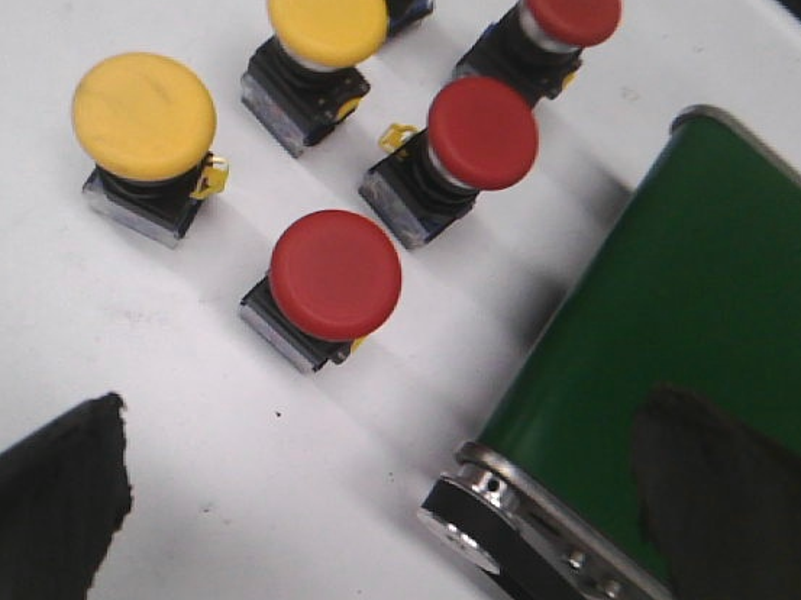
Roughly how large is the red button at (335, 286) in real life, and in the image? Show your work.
Real span ≈ 3.8 cm
Endpoints: (335, 210), (335, 341)
Span in pixels = 341 - 210 = 131 px
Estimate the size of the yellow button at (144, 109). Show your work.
Real span ≈ 3.7 cm
Endpoints: (144, 54), (144, 180)
Span in pixels = 180 - 54 = 126 px
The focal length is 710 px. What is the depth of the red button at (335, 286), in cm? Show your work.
Distance = focal length * real span / span in pixels = 710 * 3.8 / 131 = 20.6 cm
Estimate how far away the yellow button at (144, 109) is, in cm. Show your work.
Distance = focal length * real span / span in pixels = 710 * 3.7 / 126 = 20.8 cm
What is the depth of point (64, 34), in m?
0.272
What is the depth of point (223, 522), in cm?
24.4
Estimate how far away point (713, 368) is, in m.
0.231
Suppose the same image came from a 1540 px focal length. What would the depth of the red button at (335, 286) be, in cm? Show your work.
Distance = focal length * real span / span in pixels = 1540 * 3.8 / 131 = 44.7 cm
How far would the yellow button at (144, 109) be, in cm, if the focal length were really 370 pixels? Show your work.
Distance = focal length * real span / span in pixels = 370 * 3.7 / 126 = 10.9 cm
